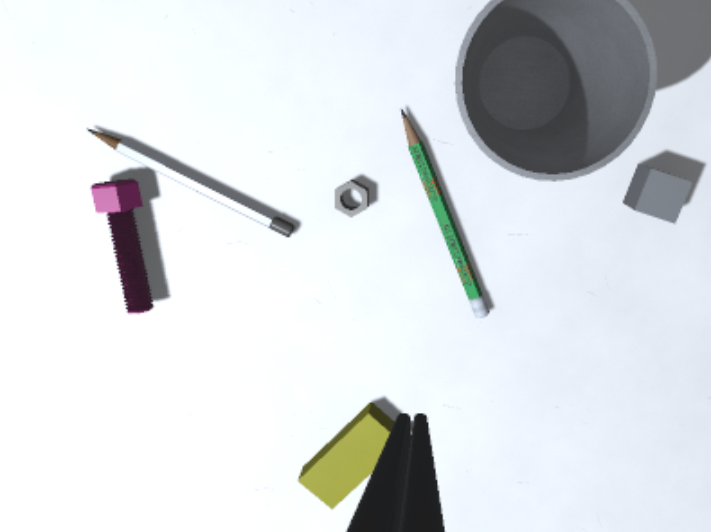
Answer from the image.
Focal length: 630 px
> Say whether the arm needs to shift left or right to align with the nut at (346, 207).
The nut at (346, 207) lies to the gripper's left.
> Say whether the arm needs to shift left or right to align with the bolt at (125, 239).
The bolt at (125, 239) lies to the gripper's left.
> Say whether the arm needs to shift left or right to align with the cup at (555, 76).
The cup at (555, 76) lies to the gripper's right.
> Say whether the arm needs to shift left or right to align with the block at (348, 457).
The block at (348, 457) lies to the gripper's left.
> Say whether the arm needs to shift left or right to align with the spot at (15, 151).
The spot at (15, 151) lies to the gripper's left.
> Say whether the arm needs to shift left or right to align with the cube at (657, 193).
The cube at (657, 193) lies to the gripper's right.
